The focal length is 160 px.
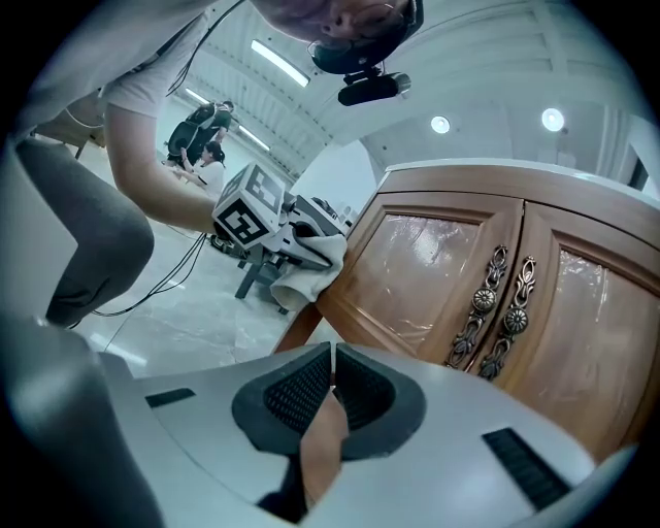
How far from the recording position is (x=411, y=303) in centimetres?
18.0

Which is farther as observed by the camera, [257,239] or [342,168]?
[342,168]

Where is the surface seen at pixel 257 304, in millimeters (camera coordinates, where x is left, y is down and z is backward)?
(528, 272, -1000)

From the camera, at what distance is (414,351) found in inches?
5.91

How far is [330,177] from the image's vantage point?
124.50 inches

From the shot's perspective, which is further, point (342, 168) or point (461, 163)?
point (342, 168)

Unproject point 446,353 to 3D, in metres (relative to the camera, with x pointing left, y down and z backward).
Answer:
(-0.111, 0.087, -0.122)

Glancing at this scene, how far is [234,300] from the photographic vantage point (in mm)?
857

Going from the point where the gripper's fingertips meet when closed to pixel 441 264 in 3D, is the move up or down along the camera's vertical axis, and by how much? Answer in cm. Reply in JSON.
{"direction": "up", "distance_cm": 5.4}

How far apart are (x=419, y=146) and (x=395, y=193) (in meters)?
4.55

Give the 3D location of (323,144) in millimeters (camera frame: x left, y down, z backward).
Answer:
(244, -2888, -3177)

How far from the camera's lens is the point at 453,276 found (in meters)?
0.16

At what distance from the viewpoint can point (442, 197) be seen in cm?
20.5

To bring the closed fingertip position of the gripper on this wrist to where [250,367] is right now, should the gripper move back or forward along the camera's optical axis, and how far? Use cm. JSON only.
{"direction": "back", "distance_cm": 3.9}

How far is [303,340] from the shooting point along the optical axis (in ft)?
1.15

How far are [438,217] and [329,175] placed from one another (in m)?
3.48

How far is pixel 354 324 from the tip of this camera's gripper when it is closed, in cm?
12.1

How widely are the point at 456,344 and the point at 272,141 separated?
5476 millimetres

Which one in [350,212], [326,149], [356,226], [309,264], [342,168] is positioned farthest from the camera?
[350,212]

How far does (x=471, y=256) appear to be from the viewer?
148 mm

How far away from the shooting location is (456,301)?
141 mm

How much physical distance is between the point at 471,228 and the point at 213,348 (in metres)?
0.77

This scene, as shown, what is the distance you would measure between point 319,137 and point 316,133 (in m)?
0.12

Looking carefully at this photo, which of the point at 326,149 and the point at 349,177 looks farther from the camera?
the point at 349,177

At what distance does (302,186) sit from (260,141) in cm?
273.6

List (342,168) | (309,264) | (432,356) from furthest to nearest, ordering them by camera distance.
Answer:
(342,168) > (309,264) > (432,356)

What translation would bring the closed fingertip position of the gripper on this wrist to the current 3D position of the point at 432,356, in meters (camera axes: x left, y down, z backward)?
(-0.108, 0.040, -0.024)
